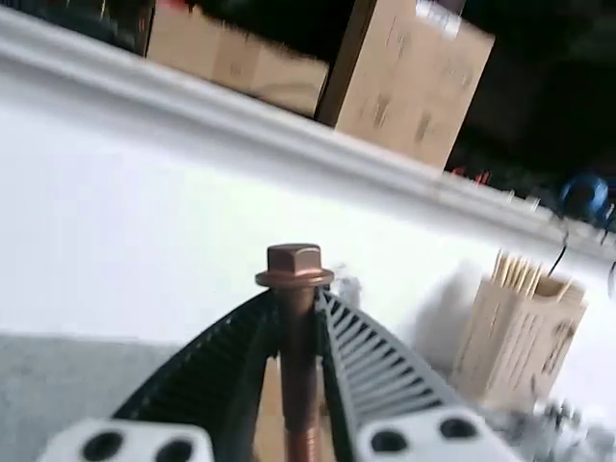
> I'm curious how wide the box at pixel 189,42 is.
I'd say 6.0 centimeters.
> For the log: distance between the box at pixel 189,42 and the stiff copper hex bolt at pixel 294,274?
approx 40.4 centimeters
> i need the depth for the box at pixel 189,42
Roughly 44.6 centimeters.
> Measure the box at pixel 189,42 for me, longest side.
It comes to about 19.5 centimeters.
